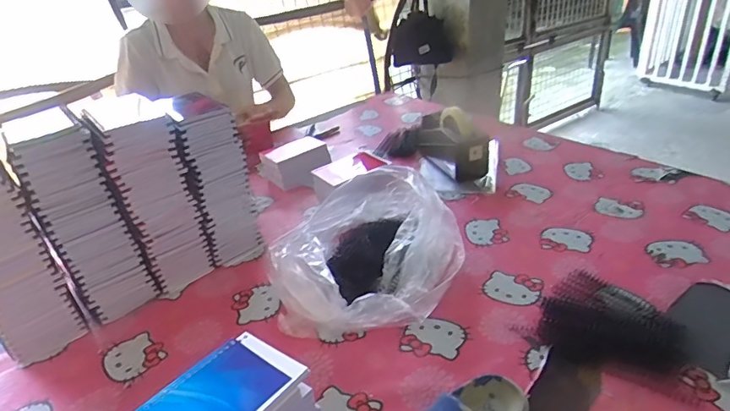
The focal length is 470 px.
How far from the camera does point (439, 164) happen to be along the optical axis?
106.0cm

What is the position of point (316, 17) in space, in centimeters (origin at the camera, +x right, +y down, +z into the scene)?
(-20.8, -80.4, 202.8)

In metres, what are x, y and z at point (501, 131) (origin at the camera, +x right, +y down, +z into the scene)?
(0.367, -0.199, 1.276)

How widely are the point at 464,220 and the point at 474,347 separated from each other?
1.023 feet

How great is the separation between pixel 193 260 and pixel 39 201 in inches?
9.30

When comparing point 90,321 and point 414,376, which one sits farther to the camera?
point 90,321

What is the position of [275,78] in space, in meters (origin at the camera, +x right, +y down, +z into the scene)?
(-0.286, -0.404, 1.508)

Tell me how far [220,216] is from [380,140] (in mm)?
570

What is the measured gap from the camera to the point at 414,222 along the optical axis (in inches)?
30.08

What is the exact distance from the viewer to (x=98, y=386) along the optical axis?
0.61 metres

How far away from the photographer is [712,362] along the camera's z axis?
0.56 m

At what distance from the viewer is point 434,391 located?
1.824 ft

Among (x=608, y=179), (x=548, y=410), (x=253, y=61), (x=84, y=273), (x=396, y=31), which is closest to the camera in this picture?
(x=548, y=410)

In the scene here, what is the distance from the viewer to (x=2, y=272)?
604 millimetres

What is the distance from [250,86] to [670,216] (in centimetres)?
114.8

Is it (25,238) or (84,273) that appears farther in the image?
(84,273)

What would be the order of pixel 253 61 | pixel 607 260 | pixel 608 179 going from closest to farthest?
pixel 607 260 < pixel 608 179 < pixel 253 61

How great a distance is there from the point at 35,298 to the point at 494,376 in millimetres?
604

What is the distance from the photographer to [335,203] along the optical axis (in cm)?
78.0

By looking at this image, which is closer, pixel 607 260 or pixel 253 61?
pixel 607 260

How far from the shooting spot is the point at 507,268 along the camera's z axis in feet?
2.43

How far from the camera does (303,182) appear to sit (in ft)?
3.44

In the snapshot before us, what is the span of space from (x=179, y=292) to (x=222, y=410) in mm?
443
